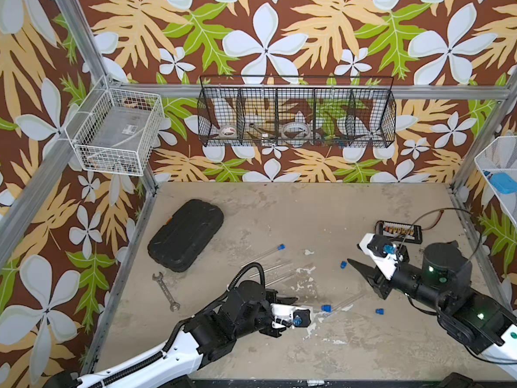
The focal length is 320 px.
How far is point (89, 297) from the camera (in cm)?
88.8
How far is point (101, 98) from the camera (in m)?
0.883
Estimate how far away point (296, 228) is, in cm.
110.8
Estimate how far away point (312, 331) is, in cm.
88.3
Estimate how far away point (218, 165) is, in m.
1.202
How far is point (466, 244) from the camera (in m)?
1.076
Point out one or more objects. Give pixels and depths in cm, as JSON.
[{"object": "blue item in basket", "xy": [505, 184], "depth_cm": 86.8}, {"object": "black wire basket", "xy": [328, 112], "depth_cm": 99.8}, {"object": "clear plastic box", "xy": [123, 128], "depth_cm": 87.5}, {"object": "metal wrench", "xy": [174, 306], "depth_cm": 92.0}, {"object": "white wire basket", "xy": [117, 132], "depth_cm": 87.3}, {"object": "black tool case", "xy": [186, 235], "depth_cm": 100.5}]
